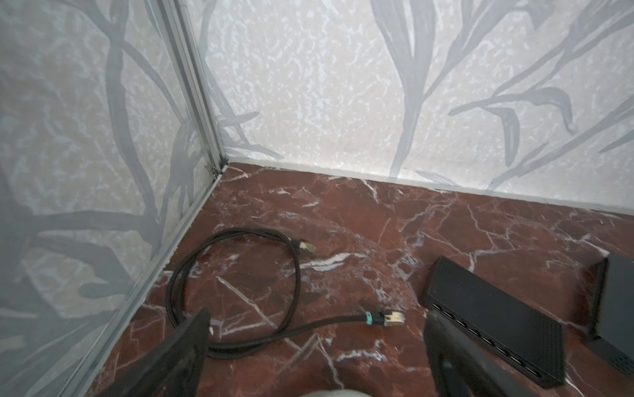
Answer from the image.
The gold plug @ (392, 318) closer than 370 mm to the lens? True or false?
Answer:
True
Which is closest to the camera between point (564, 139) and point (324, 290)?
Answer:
point (324, 290)
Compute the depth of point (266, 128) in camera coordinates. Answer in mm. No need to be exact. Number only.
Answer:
452
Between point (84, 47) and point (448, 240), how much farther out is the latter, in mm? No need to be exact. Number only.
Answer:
121
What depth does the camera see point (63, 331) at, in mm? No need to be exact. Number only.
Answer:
250
